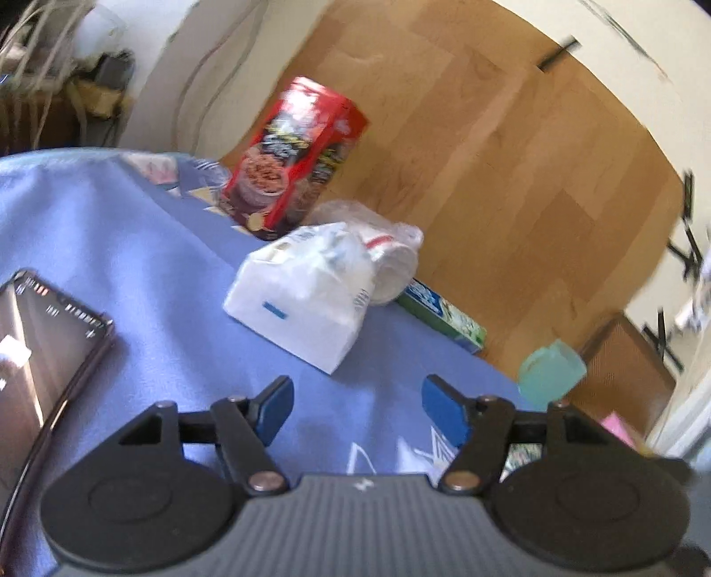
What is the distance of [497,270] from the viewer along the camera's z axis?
488 millimetres

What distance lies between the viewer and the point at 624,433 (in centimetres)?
33.8

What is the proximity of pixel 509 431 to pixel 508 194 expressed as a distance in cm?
46.3

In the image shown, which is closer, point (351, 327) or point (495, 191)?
point (351, 327)

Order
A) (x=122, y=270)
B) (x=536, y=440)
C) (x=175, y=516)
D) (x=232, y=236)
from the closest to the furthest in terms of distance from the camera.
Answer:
1. (x=175, y=516)
2. (x=536, y=440)
3. (x=122, y=270)
4. (x=232, y=236)

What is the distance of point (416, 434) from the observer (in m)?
0.216

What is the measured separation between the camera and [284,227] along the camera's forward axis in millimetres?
374

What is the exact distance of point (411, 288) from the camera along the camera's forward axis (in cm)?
45.2

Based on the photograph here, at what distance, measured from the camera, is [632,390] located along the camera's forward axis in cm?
45.0

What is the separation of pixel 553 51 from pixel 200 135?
0.670m

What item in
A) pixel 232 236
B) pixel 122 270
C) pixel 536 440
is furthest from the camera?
pixel 232 236

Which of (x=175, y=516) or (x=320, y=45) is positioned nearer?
(x=175, y=516)

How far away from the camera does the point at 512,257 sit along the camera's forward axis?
47.8 cm

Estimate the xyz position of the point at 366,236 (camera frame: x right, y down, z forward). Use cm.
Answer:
(0.4, -7.5, 37.0)

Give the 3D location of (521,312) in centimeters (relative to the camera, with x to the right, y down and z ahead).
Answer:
(26.0, 1.6, 49.7)

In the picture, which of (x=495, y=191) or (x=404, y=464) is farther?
(x=495, y=191)

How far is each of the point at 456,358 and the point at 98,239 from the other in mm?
389

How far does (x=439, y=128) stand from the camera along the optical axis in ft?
1.452

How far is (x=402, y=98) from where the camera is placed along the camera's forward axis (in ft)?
1.430

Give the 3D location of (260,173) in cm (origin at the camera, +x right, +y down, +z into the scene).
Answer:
(-11.7, -14.7, 34.0)

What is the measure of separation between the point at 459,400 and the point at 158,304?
0.568ft

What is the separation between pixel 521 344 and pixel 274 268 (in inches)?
18.08

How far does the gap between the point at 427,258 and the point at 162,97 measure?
53.6 centimetres
